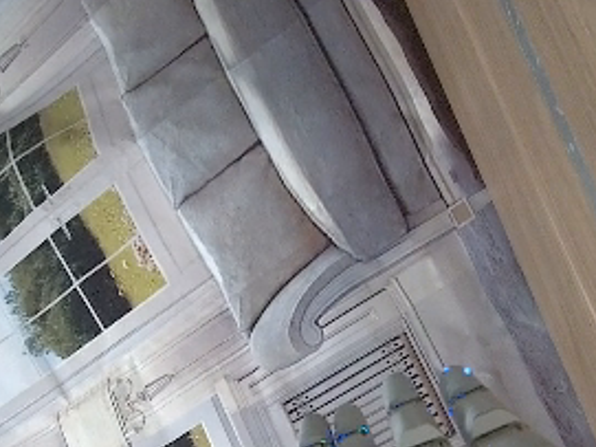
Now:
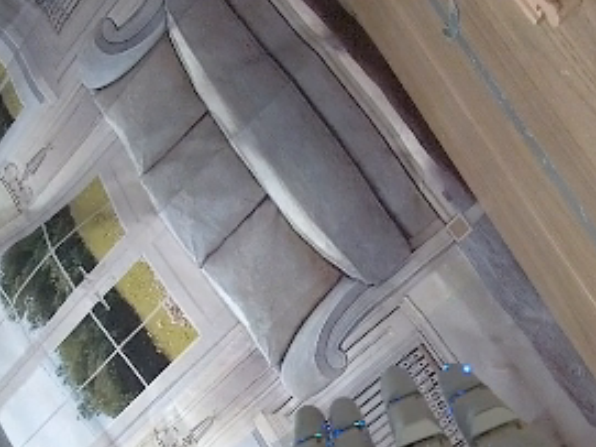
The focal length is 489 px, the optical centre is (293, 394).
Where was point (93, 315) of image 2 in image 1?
[52, 242]
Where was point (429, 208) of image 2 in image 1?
[433, 185]
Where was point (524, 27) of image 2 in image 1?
out of view
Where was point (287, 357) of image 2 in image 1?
[259, 323]
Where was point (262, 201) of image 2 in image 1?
[254, 146]
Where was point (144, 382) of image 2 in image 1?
[100, 324]
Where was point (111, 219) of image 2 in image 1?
[83, 137]
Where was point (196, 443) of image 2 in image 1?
[150, 400]
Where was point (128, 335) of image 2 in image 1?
[89, 271]
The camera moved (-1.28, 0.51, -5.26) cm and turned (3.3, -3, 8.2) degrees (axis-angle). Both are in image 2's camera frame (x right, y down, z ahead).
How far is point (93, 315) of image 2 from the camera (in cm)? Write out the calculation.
Match in image 1: (52, 242)
Lens distortion: small, but non-square pixels can throw off triangulation
Estimated depth ≈ 80.9 cm
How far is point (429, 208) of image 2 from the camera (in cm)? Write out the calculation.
Match in image 1: (433, 185)
Lens distortion: small, but non-square pixels can throw off triangulation
Estimated depth ≈ 67.4 cm
